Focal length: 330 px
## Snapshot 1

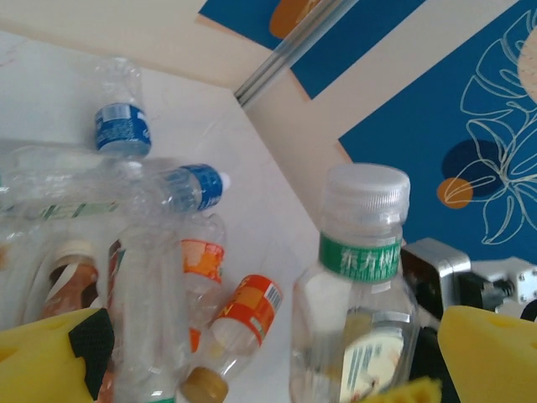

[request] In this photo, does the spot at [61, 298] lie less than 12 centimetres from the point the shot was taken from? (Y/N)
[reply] N
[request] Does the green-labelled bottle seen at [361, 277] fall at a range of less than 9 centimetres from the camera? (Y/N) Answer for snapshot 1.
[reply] N
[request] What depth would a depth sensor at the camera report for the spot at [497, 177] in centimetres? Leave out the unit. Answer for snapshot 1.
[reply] 60.0
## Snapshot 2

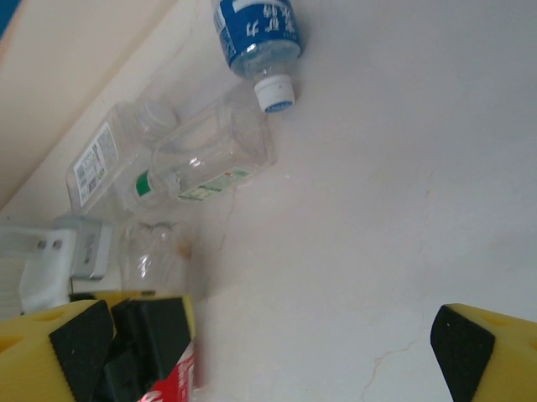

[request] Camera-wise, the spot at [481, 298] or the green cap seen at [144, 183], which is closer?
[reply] spot at [481, 298]
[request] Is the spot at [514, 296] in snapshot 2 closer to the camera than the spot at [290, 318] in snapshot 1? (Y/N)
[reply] Y
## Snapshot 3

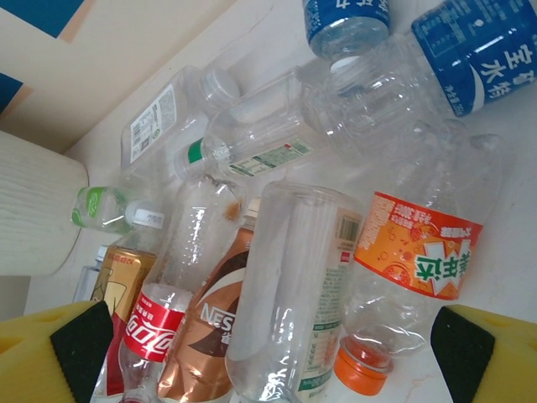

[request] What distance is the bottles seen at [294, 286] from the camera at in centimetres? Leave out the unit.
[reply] 19.6
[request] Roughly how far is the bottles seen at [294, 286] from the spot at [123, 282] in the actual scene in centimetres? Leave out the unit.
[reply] 19.7
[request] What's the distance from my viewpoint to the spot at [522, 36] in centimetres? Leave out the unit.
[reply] 15.6
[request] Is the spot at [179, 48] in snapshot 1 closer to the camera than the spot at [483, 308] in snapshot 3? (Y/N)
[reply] N
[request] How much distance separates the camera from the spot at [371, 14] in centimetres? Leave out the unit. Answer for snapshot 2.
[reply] 25.1
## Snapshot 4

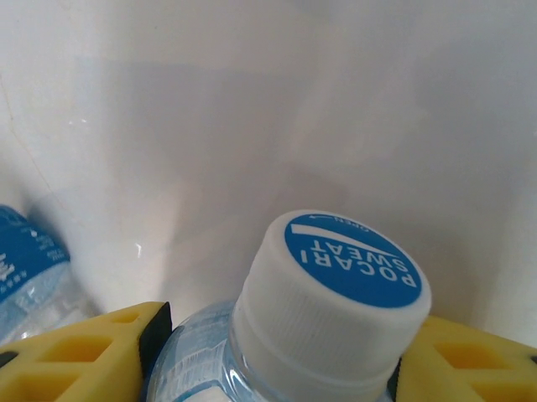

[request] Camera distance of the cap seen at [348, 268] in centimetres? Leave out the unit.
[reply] 6.2
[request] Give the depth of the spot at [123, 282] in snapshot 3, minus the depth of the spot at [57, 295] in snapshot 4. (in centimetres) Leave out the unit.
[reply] 15.1
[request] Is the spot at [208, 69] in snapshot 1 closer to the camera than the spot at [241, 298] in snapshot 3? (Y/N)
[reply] N
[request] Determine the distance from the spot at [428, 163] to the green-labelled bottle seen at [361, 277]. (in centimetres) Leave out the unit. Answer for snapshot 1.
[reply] 58.2
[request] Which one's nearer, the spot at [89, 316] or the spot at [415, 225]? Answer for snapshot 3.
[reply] spot at [89, 316]
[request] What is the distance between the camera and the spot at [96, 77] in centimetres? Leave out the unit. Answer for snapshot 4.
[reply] 12.6
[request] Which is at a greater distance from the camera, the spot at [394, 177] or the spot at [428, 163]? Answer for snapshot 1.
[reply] spot at [428, 163]
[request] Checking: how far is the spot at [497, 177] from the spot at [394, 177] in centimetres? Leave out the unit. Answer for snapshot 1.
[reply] 57.3
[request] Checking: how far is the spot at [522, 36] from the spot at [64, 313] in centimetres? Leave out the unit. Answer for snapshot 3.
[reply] 21.6
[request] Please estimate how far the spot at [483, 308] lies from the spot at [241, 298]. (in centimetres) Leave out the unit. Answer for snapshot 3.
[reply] 14.1
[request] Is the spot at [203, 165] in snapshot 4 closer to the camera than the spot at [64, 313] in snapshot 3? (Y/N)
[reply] N
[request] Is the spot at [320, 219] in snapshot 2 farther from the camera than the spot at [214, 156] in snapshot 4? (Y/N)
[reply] Y
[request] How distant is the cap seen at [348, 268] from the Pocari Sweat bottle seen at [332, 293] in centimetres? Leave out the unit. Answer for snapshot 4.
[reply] 0.9
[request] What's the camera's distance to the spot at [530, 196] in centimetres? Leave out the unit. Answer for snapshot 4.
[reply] 7.0
